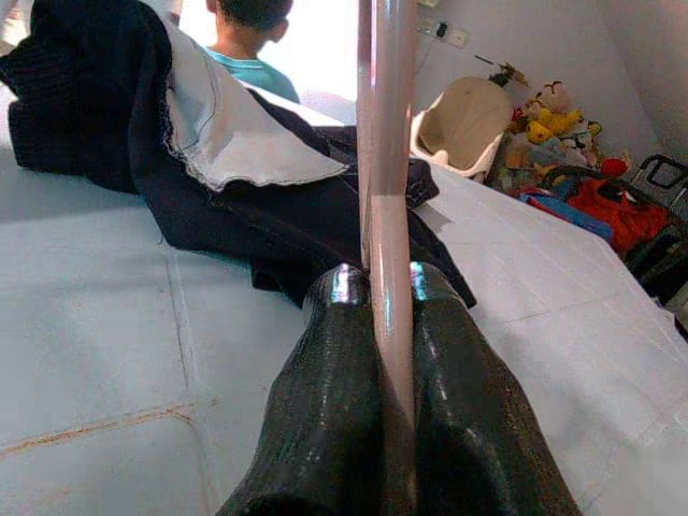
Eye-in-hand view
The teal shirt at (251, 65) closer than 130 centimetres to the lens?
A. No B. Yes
B
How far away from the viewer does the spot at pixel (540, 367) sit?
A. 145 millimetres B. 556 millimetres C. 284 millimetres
C
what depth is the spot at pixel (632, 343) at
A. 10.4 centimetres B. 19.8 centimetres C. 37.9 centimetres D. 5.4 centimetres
C
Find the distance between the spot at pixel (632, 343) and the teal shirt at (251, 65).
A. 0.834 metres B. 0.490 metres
A
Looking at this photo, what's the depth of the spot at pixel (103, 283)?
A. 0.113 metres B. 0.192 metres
B
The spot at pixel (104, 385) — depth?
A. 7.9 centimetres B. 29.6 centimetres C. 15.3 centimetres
C
